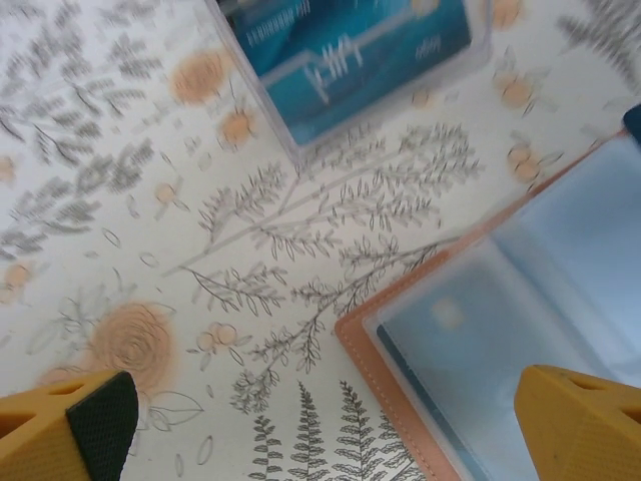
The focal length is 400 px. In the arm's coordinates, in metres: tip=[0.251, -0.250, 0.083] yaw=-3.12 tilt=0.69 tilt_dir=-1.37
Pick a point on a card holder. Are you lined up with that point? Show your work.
Card holder: pixel (519, 296)
Where the gripper would land if it went straight down: (351, 365)
Gap right in the picture ≈ 0.068 m
Gap up in the picture ≈ 0.025 m
Picture right, in the arm's axes = (cos(yaw), sin(yaw)) = (cos(-3.12), sin(-3.12)) = (-1.000, -0.022)
Picture up, in the arm's axes = (-sin(yaw), cos(yaw)) = (0.022, -1.000)
Move = gap right * picture right + gap up * picture up = 0.068 * (-1.000, -0.022) + 0.025 * (0.022, -1.000) = (-0.067, -0.026) m
New position = tip + move = (0.251, -0.250) + (-0.067, -0.026) = (0.184, -0.276) m
Length of the move = sqrt((-0.067)^2 + (-0.026)^2) = 0.072 m
Lined up (within 0.02 m)? 0.072 >= 0.02, so no
